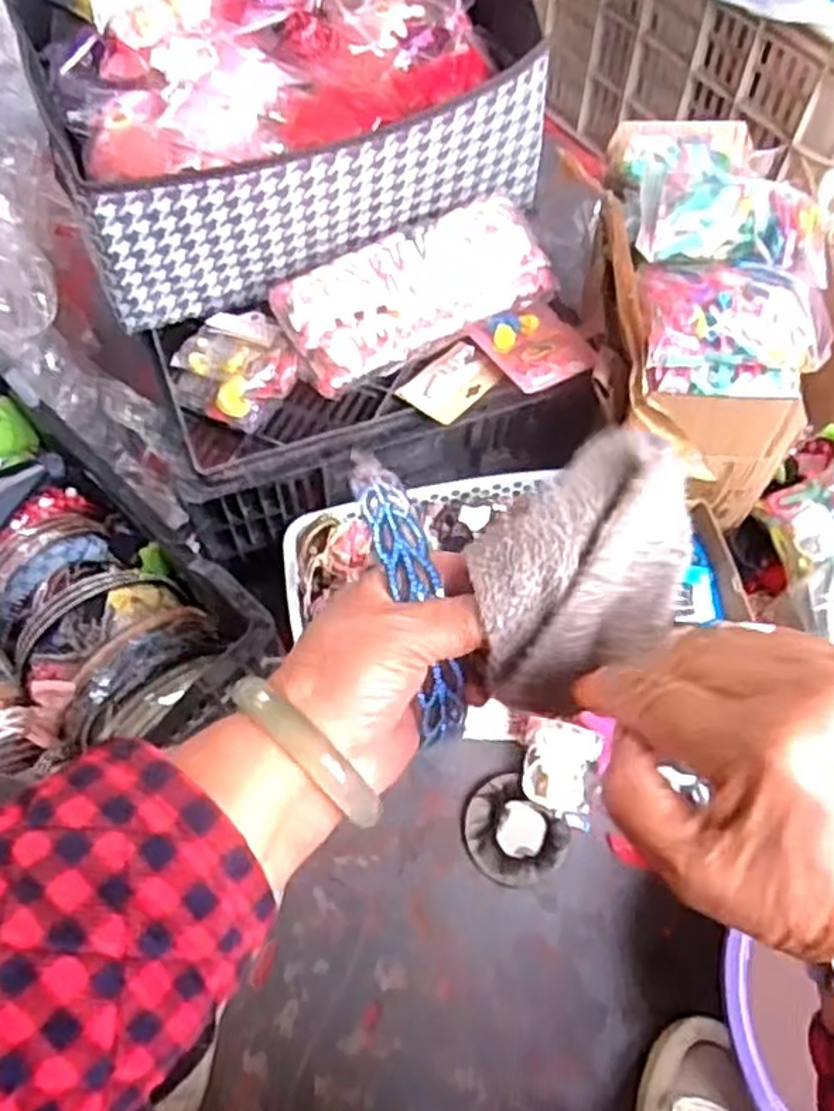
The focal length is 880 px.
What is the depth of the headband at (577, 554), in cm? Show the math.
Endpoints: (486, 658), (686, 486)
Real size ≈ 10.5 cm
Apparent size = sqrt((686 - 486)^2 + (658 - 486)^2) = 264 px
Depth = focal length * real size / apparent size = 880 * 10.5 / 264 = 35.0 cm
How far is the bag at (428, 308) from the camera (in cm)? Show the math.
Endpoints: (292, 347), (534, 235)
Real size ≈ 23.1 cm
Apparent size = sqrt((534 - 292)^2 + (347 - 235)^2) = 267 px
Depth = focal length * real size / apparent size = 880 * 23.1 / 267 = 76.1 cm
